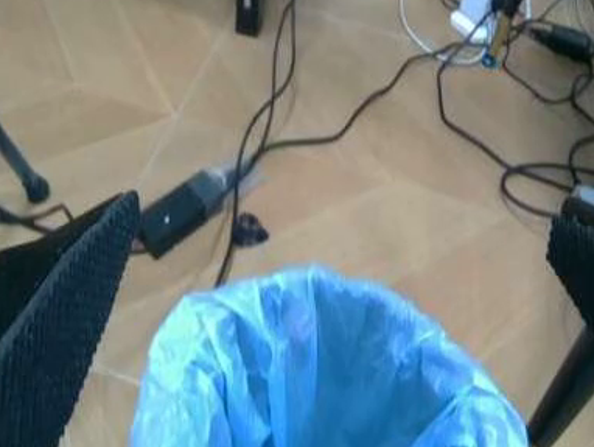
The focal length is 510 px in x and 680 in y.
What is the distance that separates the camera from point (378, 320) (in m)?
0.41

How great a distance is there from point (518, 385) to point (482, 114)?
18.97 inches

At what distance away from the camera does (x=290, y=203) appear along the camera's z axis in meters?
0.82

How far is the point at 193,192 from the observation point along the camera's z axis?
77.7cm

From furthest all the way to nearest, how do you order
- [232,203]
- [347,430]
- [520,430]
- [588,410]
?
[232,203] > [588,410] > [347,430] > [520,430]

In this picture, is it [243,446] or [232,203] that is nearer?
[243,446]

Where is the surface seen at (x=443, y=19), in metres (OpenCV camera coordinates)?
(0.365, -0.377, 1.227)

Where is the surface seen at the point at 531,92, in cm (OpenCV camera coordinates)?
(51.0, -21.3, 107.8)

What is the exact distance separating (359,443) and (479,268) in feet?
1.35

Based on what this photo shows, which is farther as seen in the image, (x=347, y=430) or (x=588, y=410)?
(x=588, y=410)

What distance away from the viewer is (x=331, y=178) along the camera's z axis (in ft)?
2.85

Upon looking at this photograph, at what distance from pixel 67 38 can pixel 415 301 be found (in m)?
0.81

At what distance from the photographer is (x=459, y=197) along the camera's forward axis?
0.87 meters

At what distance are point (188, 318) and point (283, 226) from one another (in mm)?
430

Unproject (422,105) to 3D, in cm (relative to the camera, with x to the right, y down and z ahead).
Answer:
(25.6, -18.0, 101.4)

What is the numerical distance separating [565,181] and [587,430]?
39.6cm

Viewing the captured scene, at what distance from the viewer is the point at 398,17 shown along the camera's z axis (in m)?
1.21

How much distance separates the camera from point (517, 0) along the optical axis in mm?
1034

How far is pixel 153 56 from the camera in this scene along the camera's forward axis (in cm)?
102.6

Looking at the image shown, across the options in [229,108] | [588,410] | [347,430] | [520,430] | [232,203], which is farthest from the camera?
[229,108]

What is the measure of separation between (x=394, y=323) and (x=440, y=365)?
44mm

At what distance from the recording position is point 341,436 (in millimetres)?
459

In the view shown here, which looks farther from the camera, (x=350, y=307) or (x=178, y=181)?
(x=178, y=181)
